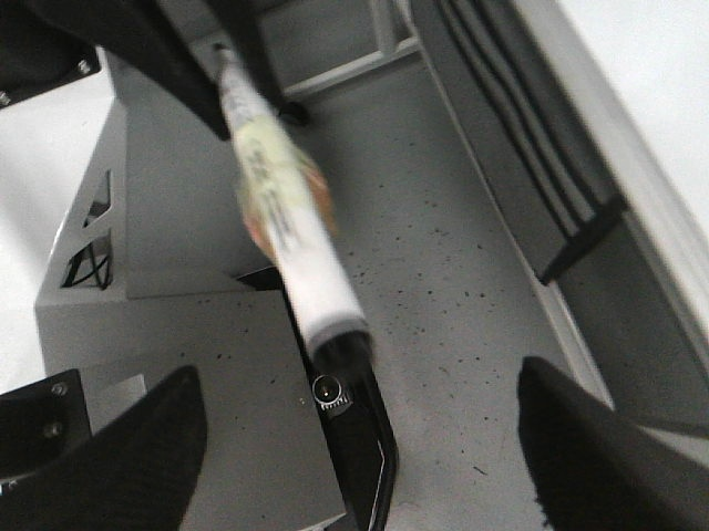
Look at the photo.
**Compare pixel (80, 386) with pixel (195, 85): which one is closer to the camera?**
Pixel (195, 85).

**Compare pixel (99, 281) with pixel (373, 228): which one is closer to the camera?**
Pixel (99, 281).

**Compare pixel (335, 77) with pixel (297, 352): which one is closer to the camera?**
Pixel (297, 352).

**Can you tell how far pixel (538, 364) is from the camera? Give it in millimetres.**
106 millimetres.

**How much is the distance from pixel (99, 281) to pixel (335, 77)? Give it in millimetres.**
807 millimetres.

